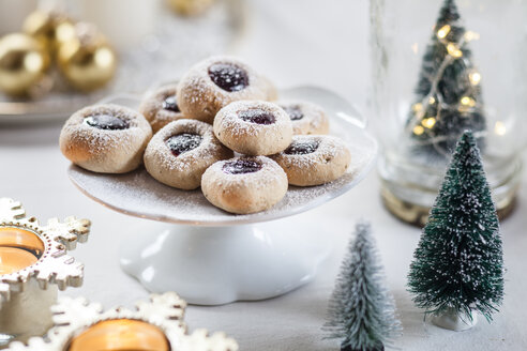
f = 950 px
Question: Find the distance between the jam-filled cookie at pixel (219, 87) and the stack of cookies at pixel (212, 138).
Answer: Roughly 35mm in a straight line.

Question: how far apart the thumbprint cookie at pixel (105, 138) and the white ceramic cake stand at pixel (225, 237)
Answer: I get 83mm.

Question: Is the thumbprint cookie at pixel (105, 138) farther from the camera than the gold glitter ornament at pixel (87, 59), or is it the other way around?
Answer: The farther one is the gold glitter ornament.

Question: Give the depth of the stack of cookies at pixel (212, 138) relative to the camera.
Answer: Its depth is about 487mm.

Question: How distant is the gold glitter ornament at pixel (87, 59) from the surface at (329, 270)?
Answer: They're about 265mm apart.

